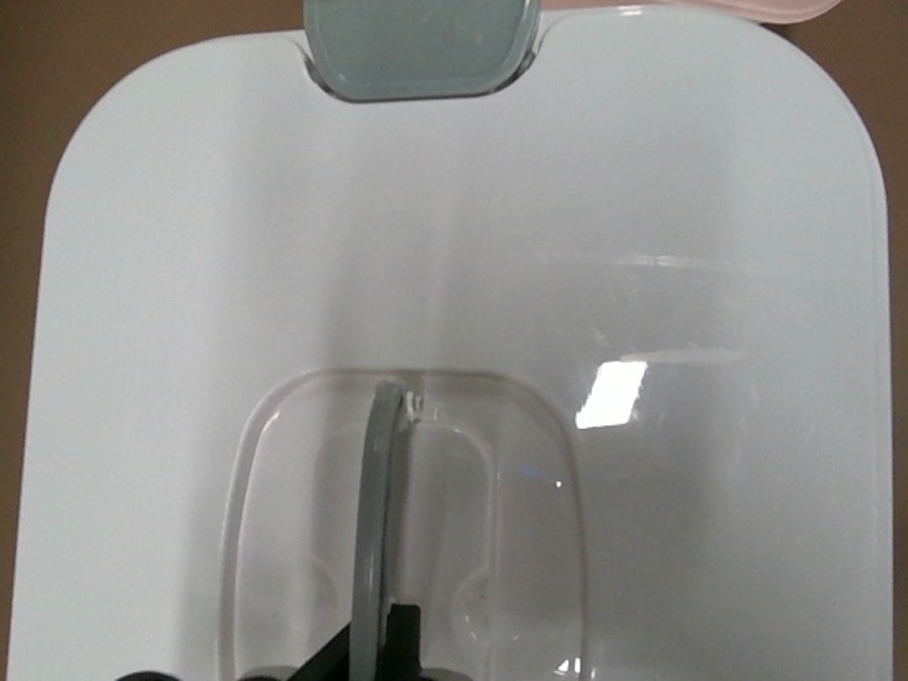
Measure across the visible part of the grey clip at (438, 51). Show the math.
True size ≈ 6.6 cm
Edges: (310, 51), (531, 51)
Size in the image = 531 - 310 = 221 px
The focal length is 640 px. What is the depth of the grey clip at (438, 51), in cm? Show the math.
Depth = focal length × true size / size in the image = 640 × 6.6 / 221 = 19.1 cm
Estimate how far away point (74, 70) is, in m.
0.45
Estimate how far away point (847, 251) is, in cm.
16.5
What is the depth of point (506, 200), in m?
0.19
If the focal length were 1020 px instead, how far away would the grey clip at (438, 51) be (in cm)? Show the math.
Depth = focal length × true size / size in the image = 1020 × 6.6 / 221 = 30.5 cm
